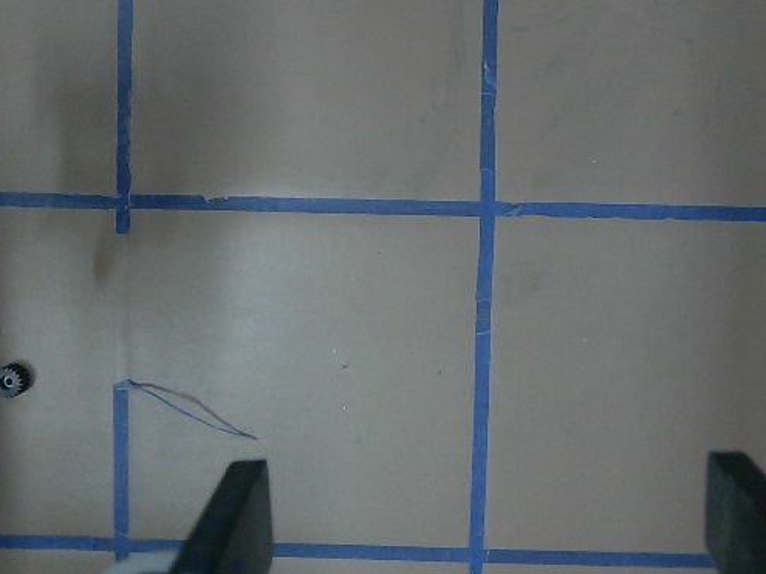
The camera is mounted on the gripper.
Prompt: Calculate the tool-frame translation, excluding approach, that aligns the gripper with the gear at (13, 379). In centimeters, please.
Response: 29.5 cm left and 9.0 cm down

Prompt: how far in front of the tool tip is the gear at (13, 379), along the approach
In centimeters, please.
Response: Roughly 31.6 cm

